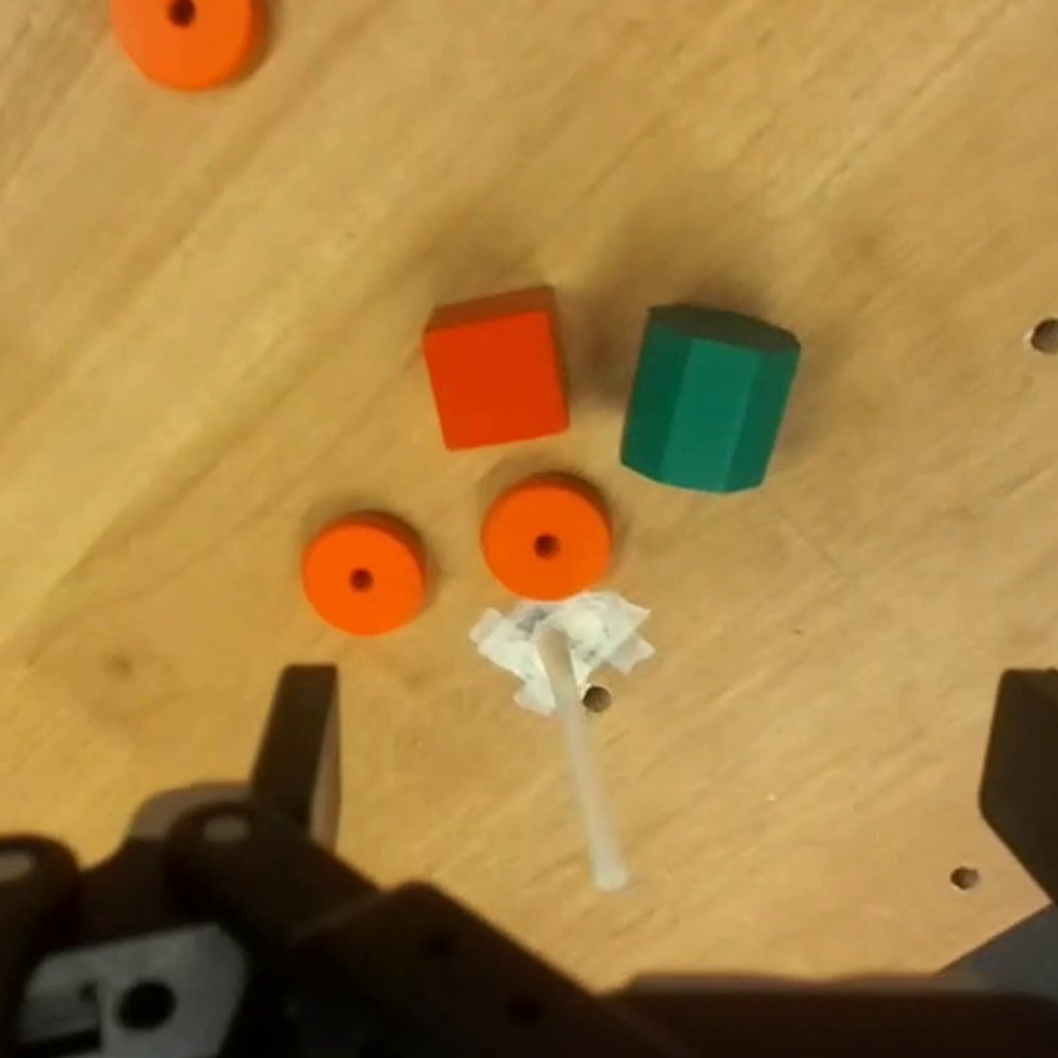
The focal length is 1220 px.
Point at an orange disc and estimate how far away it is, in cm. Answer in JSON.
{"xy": [189, 22], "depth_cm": 30.0}
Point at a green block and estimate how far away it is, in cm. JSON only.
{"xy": [720, 359], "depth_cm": 28.8}
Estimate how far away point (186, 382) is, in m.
0.346
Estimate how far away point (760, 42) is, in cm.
29.2
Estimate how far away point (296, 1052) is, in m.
0.099
